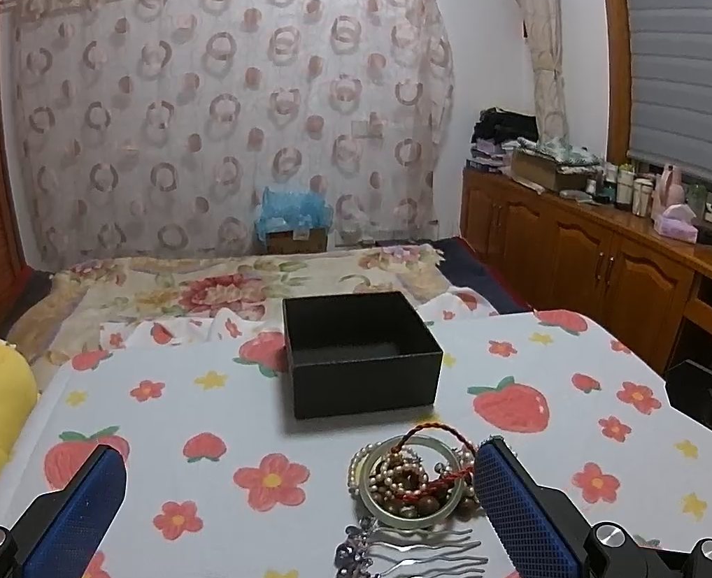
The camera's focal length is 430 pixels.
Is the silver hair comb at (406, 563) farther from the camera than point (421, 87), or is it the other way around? Point (421, 87).
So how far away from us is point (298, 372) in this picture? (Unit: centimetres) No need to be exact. ~33 cm.
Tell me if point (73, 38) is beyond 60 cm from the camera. Yes.
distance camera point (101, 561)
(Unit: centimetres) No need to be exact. ~20 cm.
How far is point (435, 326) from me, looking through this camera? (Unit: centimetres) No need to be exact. ~52 cm.
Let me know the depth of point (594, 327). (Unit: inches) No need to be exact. ~21 in.
